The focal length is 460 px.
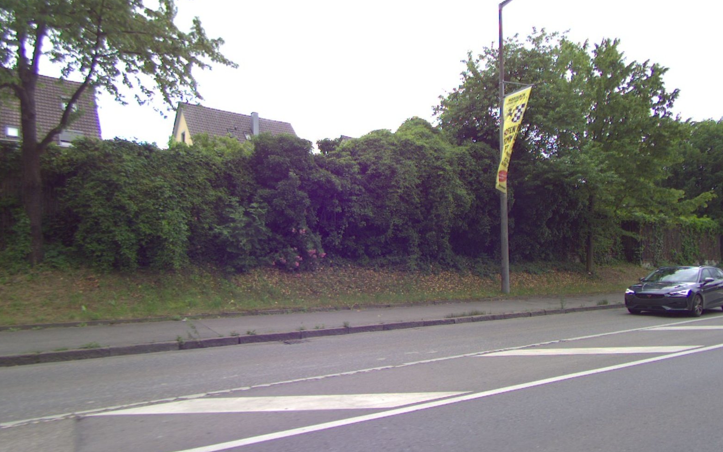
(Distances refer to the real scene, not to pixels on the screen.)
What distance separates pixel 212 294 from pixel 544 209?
15.4 meters

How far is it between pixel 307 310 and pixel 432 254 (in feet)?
24.7

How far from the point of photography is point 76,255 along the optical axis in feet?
38.3

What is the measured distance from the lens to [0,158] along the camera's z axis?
11.7m

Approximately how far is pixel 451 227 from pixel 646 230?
60.1ft

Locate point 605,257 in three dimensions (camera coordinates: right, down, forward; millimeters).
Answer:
(14876, 1850, 28887)

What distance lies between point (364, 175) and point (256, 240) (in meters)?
4.35

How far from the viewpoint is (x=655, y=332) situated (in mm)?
9412

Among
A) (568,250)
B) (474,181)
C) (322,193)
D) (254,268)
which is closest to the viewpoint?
(254,268)

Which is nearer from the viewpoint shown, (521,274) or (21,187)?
(21,187)

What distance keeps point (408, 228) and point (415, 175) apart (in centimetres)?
188

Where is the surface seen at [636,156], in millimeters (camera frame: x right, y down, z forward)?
(13573, -3271, 23732)

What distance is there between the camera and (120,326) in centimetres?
906

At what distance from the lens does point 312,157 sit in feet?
50.3

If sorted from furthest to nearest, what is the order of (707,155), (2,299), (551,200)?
(707,155) > (551,200) > (2,299)

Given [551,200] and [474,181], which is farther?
[551,200]

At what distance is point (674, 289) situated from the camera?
13583 millimetres

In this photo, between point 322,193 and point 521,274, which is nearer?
point 322,193

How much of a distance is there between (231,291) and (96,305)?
3340mm

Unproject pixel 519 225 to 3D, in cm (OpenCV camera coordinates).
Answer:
(723, -2, 2152)

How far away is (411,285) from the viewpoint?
52.1 feet

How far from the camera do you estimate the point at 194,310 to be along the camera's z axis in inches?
421

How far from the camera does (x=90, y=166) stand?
11.8m
